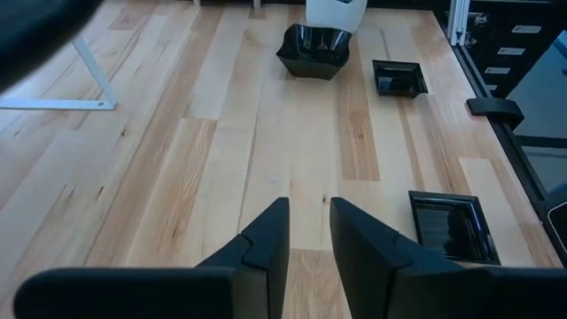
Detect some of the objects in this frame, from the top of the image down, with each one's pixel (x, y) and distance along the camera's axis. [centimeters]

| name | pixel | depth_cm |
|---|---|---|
| white metal bracket | [462, 34] | 44.0 |
| black drawer cabinet | [505, 40] | 52.9 |
| white metal bracket | [79, 42] | 27.9 |
| black plastic bowl | [305, 50] | 39.9 |
| black square tray | [392, 78] | 37.2 |
| black square tray | [455, 227] | 25.2 |

